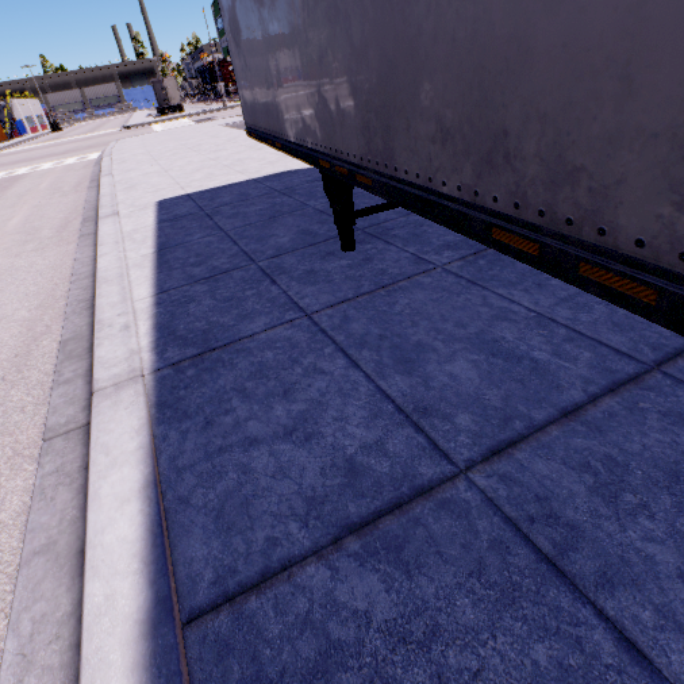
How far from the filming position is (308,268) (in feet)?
13.4

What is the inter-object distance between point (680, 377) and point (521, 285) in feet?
3.95

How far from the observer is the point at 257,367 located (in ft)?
9.32

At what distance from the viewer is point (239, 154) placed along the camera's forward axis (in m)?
10.9

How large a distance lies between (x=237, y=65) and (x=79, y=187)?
9026 mm

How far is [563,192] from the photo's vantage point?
139 centimetres

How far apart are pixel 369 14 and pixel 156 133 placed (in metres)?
24.8

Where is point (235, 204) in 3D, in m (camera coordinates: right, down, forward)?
(-1.67, -2.16, 6.53)

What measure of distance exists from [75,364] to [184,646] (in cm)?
278

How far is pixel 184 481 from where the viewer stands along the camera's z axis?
6.97 ft

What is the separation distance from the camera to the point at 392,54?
2018 millimetres

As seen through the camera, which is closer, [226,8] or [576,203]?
[576,203]

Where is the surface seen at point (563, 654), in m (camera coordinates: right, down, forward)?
(0.66, 0.93, 1.41)

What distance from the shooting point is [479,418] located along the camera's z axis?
7.33 ft

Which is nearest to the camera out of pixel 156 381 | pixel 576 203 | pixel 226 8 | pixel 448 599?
pixel 576 203

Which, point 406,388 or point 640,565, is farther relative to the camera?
point 406,388

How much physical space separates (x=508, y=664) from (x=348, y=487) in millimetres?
816

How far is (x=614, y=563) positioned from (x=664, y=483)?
0.45 m

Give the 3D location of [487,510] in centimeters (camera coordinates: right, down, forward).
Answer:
(57, 66, 182)

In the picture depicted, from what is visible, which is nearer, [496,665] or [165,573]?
[496,665]

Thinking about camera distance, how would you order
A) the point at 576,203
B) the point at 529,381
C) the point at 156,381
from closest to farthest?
the point at 576,203 < the point at 529,381 < the point at 156,381

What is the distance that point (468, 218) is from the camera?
1.86m

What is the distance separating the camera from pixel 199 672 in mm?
1469
